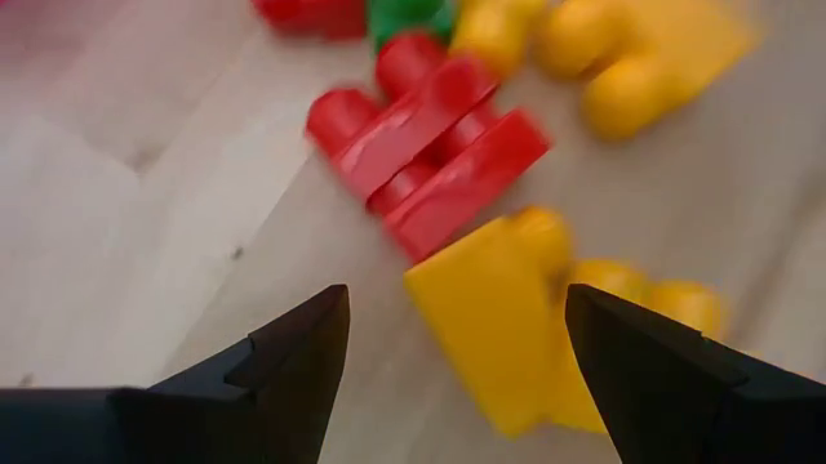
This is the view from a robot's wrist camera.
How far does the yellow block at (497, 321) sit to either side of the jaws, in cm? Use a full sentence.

The sideways correction needed to align the end effector with the yellow block at (497, 321) is 1.5 cm to the right.

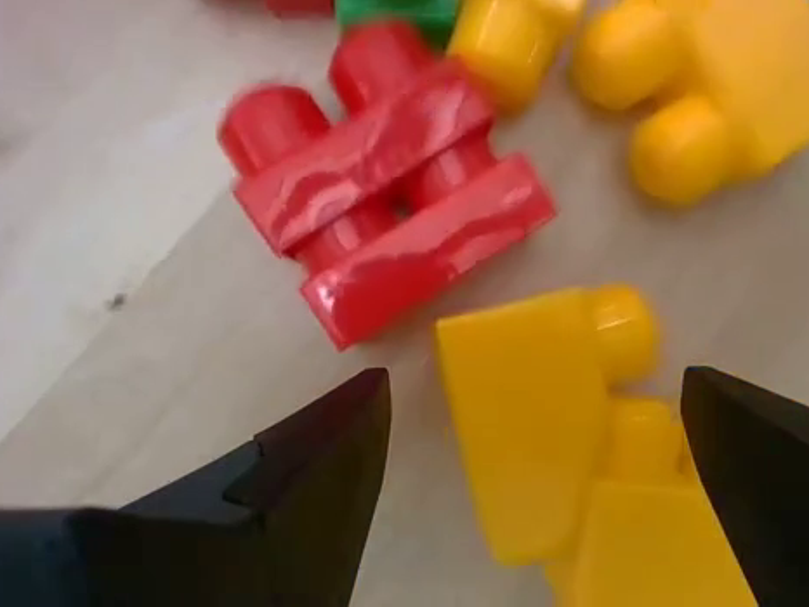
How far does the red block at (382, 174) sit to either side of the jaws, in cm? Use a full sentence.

The sideways correction needed to align the end effector with the red block at (382, 174) is 3.3 cm to the left.

